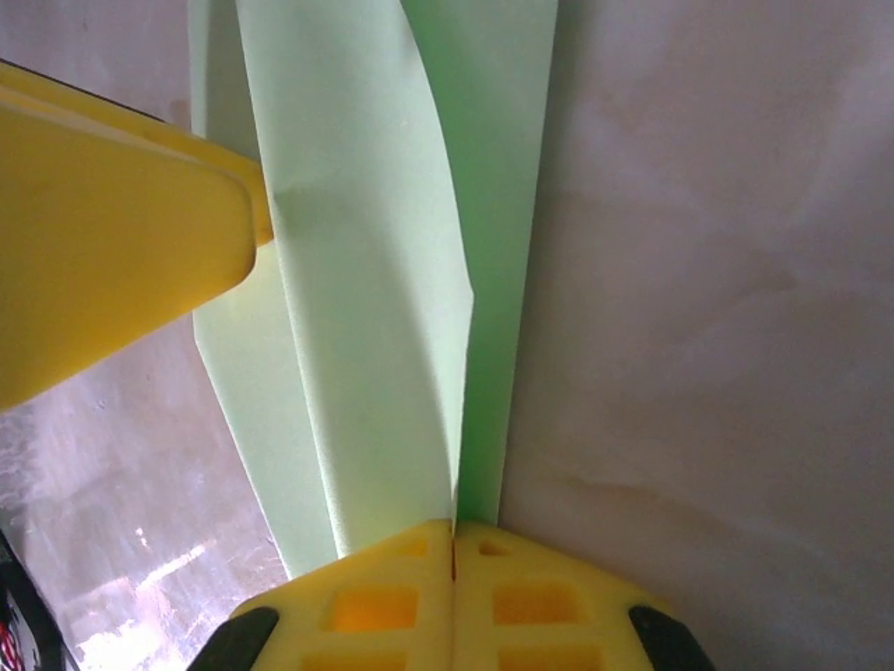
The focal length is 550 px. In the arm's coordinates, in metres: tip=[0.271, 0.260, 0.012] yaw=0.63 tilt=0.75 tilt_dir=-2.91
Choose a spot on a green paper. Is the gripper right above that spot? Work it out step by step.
Green paper: pixel (485, 52)
Where the gripper would land: (459, 544)
Gap right in the image ≈ 0.007 m
Gap up in the image ≈ 0.077 m
Image right, in the arm's axes = (cos(yaw), sin(yaw)) = (cos(0.63), sin(0.63)) = (0.808, 0.589)
Image up, in the arm's axes = (-sin(yaw), cos(yaw)) = (-0.589, 0.808)
Move = gap right × image right + gap up × image up = 0.007 × (0.808, 0.589) + 0.077 × (-0.589, 0.808) = (-0.040, 0.066) m
New position = tip + move = (0.271, 0.260) + (-0.040, 0.066) = (0.231, 0.326) m
Distance to move = √((-0.040)² + 0.066²) = 0.077 m
Lined up (within 0.02 m)? 0.077 ≥ 0.02, so no
